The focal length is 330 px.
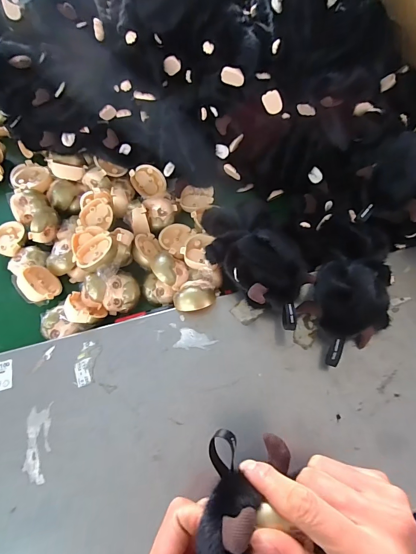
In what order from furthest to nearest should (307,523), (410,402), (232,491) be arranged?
(410,402), (232,491), (307,523)

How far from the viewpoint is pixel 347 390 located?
1.077 feet

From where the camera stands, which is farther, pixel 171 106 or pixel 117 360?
pixel 171 106

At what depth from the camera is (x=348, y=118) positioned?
1.216ft

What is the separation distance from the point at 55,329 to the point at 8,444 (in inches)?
4.83

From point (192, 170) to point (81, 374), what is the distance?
0.893 feet

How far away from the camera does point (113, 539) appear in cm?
28.9

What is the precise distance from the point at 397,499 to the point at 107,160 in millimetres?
466

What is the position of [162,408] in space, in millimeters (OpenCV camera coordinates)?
(-45, 132, 328)

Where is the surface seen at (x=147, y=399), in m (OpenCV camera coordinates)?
(-0.061, 0.125, 0.334)

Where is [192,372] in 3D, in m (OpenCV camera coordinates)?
(-0.016, 0.100, 0.344)

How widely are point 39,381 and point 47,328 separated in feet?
0.207

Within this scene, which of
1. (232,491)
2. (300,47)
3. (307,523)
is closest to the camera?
(307,523)

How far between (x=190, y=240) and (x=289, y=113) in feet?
0.646

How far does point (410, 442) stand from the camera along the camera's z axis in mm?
309

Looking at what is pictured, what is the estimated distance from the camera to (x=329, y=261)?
0.353m

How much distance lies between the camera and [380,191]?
350mm

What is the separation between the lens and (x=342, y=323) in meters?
0.324

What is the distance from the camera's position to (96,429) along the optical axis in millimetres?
326

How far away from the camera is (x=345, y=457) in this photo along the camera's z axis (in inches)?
12.12

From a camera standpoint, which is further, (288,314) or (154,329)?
(154,329)

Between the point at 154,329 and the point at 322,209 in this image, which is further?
the point at 322,209

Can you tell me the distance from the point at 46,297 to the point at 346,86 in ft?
1.346
